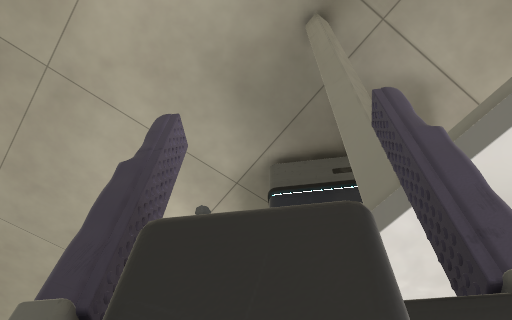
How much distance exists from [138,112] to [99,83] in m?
0.122

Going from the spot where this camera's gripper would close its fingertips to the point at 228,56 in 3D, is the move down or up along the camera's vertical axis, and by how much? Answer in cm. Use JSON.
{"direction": "up", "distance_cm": 24.2}

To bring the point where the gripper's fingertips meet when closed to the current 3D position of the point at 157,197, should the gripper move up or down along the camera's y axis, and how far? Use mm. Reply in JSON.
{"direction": "down", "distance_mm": 30}

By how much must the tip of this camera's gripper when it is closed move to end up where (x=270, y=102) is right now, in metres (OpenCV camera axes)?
(0.030, -0.136, 0.865)

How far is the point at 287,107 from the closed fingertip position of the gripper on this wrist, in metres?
0.883

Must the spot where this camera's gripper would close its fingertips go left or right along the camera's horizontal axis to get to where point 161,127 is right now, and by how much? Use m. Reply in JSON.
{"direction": "left", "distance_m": 0.046}

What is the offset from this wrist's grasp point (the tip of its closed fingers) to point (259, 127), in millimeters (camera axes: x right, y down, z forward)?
(1, -72, 906)

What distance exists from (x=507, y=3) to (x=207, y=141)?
80.6 cm

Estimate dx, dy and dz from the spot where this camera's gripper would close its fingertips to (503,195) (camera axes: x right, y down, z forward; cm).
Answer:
(15.4, 4.1, 8.7)

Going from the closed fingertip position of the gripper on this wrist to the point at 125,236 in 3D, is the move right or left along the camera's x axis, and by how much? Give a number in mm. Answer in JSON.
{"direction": "left", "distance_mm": 43}

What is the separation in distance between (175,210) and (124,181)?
1147 millimetres

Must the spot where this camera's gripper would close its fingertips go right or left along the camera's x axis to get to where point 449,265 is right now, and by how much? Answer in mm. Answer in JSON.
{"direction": "right", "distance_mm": 38}

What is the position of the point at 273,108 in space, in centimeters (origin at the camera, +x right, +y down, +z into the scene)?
(4.7, -13.9, 104.2)

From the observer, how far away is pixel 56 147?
3.699 feet

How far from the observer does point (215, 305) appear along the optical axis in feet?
0.128

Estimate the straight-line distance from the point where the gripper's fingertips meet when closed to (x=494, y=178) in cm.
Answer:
16.8

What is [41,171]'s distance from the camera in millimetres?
1174

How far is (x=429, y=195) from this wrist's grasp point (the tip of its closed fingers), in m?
0.080

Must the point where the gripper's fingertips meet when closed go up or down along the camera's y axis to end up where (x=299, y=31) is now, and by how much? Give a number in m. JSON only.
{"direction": "up", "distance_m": 0.292}

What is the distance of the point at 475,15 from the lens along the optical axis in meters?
0.902
